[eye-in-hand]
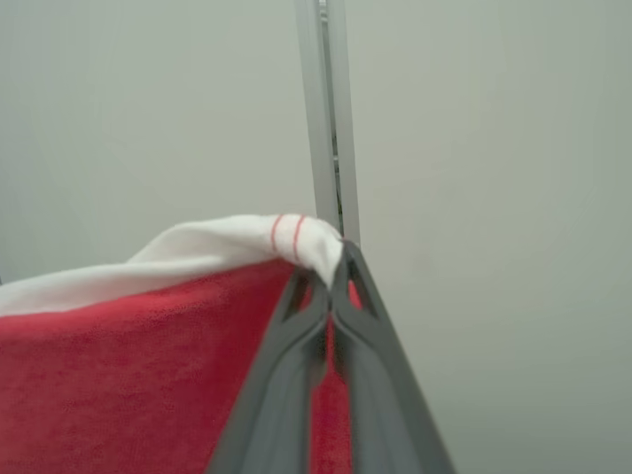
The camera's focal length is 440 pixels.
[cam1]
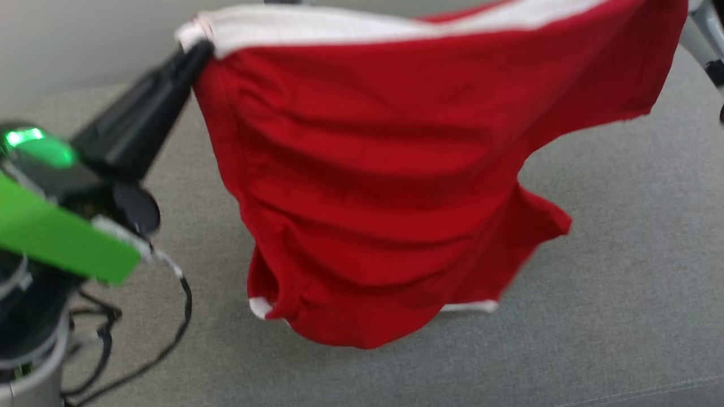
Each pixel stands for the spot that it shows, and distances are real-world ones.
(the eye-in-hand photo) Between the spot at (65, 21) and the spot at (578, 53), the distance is 816 mm.
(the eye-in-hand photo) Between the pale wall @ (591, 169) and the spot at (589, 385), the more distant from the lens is the spot at (589, 385).
